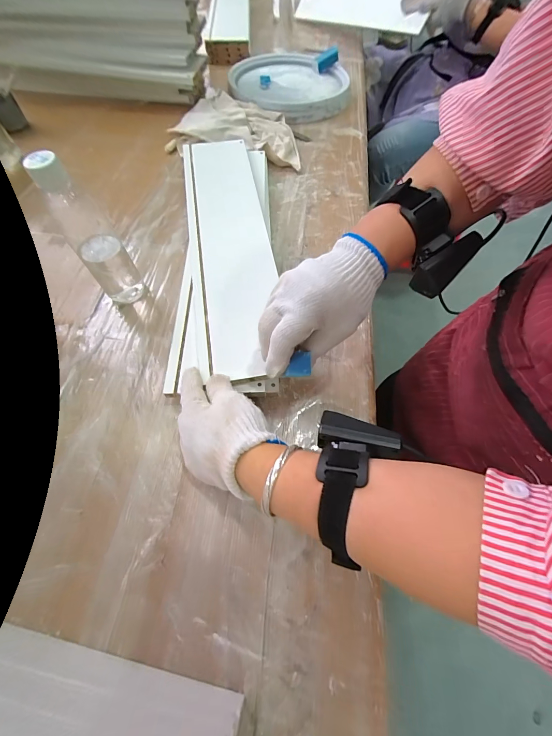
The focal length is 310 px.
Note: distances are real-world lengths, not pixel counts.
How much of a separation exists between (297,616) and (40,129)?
0.958 metres

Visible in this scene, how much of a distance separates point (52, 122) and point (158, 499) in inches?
31.70

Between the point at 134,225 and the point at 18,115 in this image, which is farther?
the point at 18,115

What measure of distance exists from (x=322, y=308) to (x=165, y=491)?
0.825ft

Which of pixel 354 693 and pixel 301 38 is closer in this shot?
pixel 354 693

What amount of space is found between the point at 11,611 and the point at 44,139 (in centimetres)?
78.7

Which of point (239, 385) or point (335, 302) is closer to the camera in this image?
point (335, 302)

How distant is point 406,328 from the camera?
1.266 m

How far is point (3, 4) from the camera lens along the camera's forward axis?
562 millimetres

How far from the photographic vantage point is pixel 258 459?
24.7 cm

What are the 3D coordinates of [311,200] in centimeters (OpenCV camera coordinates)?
(6.7, -31.2, 57.5)

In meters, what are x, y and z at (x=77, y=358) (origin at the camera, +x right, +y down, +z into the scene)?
(-0.262, -0.012, 0.407)

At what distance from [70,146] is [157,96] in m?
0.240

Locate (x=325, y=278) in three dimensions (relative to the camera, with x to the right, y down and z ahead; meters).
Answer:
(0.045, -0.081, 0.278)

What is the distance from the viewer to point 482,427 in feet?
1.228

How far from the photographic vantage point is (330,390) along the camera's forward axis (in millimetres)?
391

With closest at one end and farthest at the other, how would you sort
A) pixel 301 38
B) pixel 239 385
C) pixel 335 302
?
pixel 335 302
pixel 239 385
pixel 301 38

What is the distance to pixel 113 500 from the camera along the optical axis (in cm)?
32.6

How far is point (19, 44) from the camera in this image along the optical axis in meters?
0.624

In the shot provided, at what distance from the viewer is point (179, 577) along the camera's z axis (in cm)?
29.3

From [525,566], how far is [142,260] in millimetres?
560

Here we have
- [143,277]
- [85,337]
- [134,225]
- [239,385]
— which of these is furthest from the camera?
[134,225]

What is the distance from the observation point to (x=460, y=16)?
76.2 centimetres
